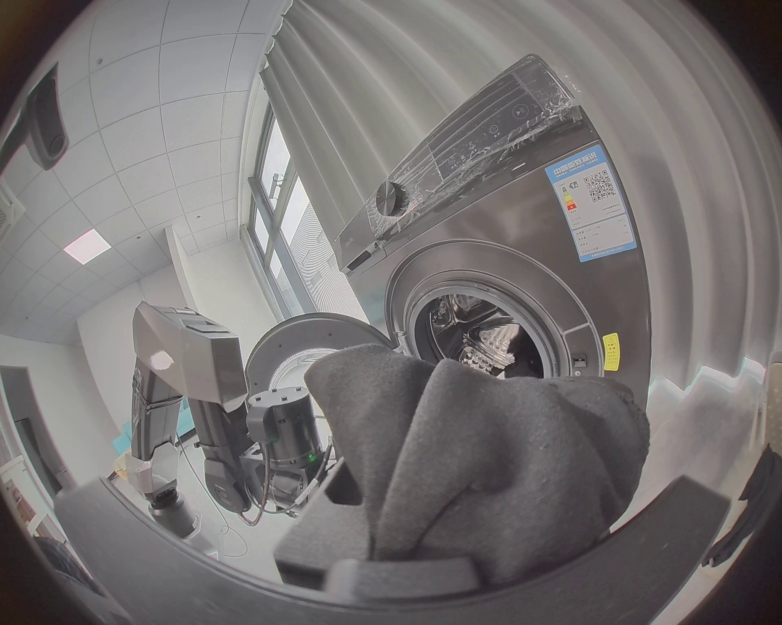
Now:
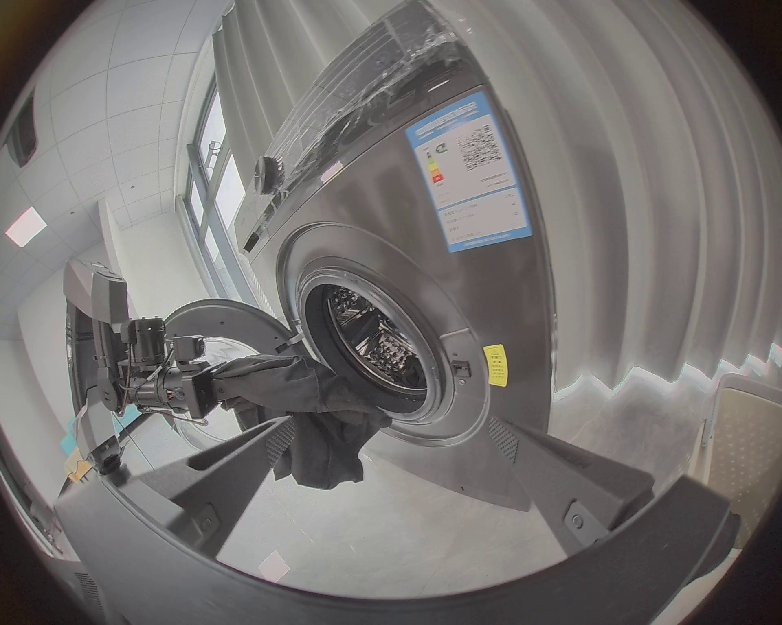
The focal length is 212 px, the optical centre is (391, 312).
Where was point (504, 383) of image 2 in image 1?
[616, 368]
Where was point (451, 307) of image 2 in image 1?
[577, 305]
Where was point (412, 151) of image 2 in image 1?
[551, 186]
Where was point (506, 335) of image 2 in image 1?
[619, 325]
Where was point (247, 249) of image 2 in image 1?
[350, 267]
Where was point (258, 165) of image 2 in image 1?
[383, 189]
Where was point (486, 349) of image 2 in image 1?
[604, 338]
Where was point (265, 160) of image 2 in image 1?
[393, 185]
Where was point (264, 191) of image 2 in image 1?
[391, 212]
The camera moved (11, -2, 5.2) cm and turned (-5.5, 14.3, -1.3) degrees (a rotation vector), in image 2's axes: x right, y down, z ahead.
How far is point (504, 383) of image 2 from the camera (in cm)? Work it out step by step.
Same point in image 1: (616, 368)
Lens distortion: too large to triangulate
Depth by eye ≈ 20.1 cm
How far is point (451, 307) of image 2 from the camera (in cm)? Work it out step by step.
Same point in image 1: (577, 305)
Lens distortion: too large to triangulate
Depth by eye ≈ 20.2 cm
